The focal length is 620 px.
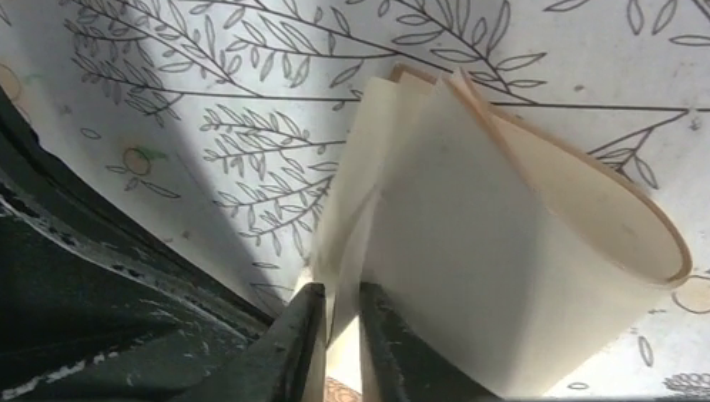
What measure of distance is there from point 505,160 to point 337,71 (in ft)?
0.13

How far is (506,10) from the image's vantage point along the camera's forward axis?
0.11 m

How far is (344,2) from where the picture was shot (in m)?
0.12

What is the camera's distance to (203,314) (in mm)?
145

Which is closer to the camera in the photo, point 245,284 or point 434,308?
point 434,308

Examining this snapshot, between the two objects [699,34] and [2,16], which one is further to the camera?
[2,16]

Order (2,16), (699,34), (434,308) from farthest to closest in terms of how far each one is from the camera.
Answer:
(2,16) → (434,308) → (699,34)

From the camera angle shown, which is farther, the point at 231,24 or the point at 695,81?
the point at 231,24

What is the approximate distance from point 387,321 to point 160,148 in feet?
0.25

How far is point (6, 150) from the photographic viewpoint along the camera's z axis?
11.2cm

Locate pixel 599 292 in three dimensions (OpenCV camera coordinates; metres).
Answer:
(0.043, 0.016, 0.109)

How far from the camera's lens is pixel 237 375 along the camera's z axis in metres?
0.09

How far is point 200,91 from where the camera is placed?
13.9 cm

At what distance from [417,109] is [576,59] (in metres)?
0.03

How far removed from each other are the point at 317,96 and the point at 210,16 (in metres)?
0.03

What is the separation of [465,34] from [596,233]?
0.04 m

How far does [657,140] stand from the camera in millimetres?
107

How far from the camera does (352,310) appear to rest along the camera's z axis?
14.5 cm

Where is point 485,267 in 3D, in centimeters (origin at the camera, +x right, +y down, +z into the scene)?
(2.5, 1.3, 11.7)

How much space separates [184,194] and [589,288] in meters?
0.10

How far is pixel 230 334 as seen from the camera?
0.15m

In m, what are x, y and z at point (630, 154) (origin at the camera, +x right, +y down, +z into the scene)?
(0.049, -0.008, 0.111)

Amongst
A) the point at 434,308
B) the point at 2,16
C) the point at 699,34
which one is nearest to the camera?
the point at 699,34
